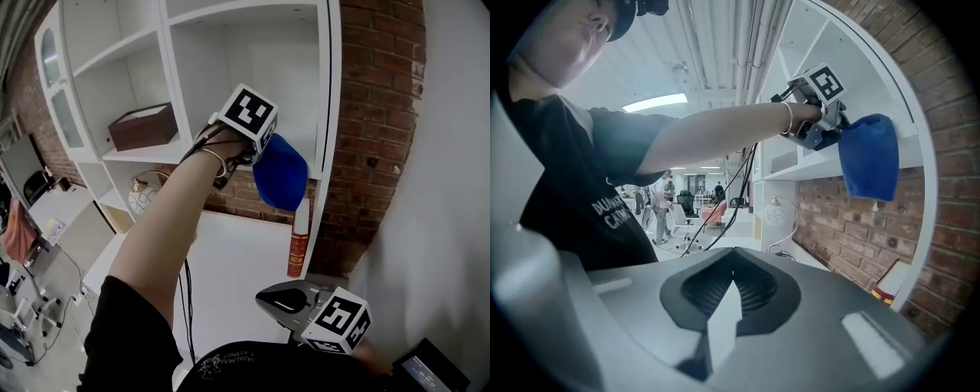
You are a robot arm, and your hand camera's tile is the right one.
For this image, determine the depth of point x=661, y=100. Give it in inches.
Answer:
52.3 in, roughly.
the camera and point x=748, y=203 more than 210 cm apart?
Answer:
Yes
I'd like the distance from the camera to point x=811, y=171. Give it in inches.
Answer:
It's about 14.2 in away.
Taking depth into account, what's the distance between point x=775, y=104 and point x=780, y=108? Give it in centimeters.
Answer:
Best guess: 1.2 cm.
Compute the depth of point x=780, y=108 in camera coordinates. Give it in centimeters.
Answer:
That's 16.8 cm.
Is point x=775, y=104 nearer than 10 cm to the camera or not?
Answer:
No
